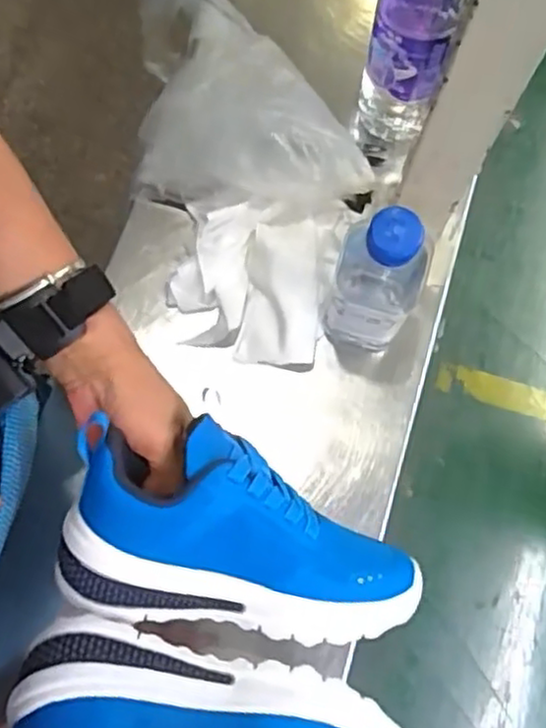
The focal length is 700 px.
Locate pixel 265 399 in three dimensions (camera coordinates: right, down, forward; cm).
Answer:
(-0.6, 2.7, 53.4)

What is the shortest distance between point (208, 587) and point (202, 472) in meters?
0.063

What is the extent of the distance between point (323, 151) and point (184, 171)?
0.405ft

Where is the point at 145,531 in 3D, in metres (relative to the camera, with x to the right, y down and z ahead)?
(-0.066, 0.087, 0.369)

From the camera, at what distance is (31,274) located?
1.213 feet

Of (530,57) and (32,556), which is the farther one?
(32,556)

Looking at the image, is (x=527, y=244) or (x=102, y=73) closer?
(x=527, y=244)

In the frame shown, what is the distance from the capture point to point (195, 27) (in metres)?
0.606

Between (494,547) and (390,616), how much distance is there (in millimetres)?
170

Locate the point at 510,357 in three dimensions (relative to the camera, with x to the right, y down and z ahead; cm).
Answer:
(19.3, -0.6, 56.9)

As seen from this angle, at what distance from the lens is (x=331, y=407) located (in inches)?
20.71

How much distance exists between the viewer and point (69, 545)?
1.229ft

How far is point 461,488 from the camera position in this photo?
0.535 metres

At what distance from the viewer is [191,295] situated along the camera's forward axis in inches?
20.99

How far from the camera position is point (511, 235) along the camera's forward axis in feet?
1.941

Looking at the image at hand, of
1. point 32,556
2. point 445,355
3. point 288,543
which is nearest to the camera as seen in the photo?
point 288,543

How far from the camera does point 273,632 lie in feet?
1.248

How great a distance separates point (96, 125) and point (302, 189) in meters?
0.976

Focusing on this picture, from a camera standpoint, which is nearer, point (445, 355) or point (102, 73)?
point (445, 355)

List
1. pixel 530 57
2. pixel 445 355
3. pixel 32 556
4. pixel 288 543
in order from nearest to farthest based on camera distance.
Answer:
1. pixel 530 57
2. pixel 288 543
3. pixel 32 556
4. pixel 445 355

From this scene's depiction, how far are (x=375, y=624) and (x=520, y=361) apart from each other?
0.275 metres

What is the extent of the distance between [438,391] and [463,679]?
0.206 meters

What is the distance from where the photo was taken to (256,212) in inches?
21.16
